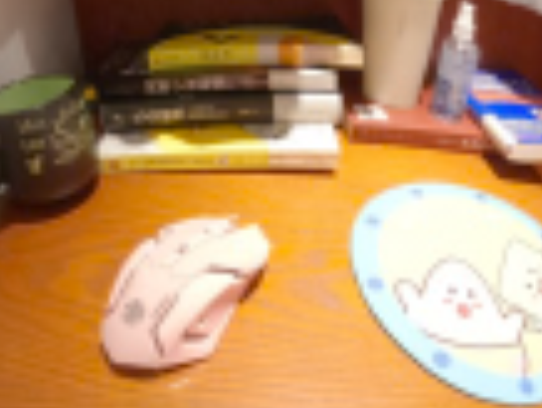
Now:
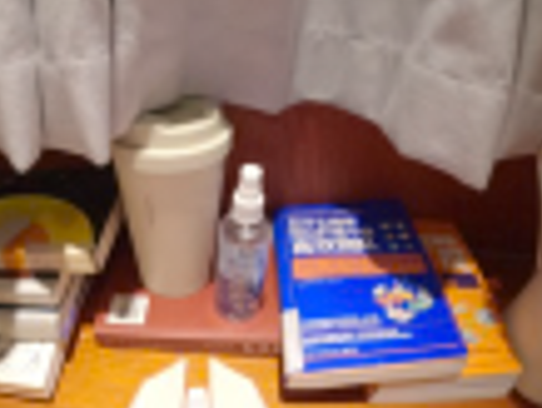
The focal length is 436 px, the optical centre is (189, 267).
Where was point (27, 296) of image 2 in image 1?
[310, 81]
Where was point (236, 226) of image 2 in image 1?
[458, 41]
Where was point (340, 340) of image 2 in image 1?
[529, 131]
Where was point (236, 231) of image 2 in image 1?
[457, 44]
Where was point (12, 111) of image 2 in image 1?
out of view
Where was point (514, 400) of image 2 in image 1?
out of view
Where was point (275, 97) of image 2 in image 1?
out of view
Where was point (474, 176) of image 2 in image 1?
out of view
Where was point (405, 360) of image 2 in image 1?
out of view
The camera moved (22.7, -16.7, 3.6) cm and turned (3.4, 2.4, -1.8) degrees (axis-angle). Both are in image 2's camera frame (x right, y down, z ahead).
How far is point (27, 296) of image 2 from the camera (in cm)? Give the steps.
Same point in image 1: (310, 81)
Lens distortion: too large to triangulate
Depth ≈ 33.4 cm
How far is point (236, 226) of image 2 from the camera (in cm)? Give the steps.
Same point in image 1: (458, 41)
Lens distortion: too large to triangulate
Depth ≈ 31.5 cm
